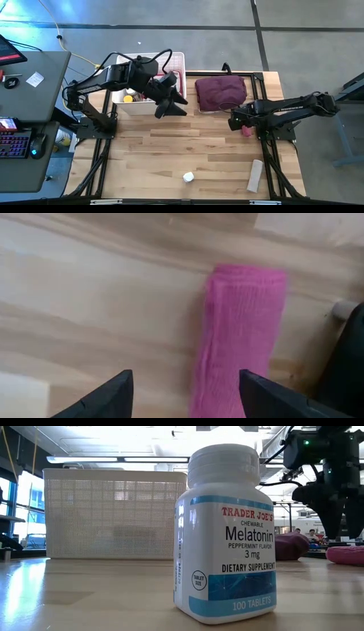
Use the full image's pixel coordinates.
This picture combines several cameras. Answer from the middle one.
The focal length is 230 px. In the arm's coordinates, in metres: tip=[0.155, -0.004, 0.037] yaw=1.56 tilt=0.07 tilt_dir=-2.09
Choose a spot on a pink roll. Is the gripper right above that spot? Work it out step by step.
Pink roll: pixel (238, 353)
Where the gripper would land: (188, 339)
Error right in the picture ≈ 0.031 m
Error up in the picture ≈ -0.002 m
Picture right, in the arm's axes = (cos(yaw), sin(yaw)) = (cos(1.56), sin(1.56)) = (0.011, 1.000)
Picture up, in the arm's axes = (-sin(yaw), cos(yaw)) = (-1.000, 0.011)
Move = error right · picture right + error up · picture up = 0.031 · (0.011, 1.000) + (-0.002) · (-1.000, 0.011) = (0.002, 0.031) m
Target = tip + move = (0.155, -0.004) + (0.002, 0.031) = (0.157, 0.027) m
Distance to move = √(0.002² + 0.031²) = 0.031 m
Lined up (within 0.02 m)? 0.031 ≥ 0.02, so no
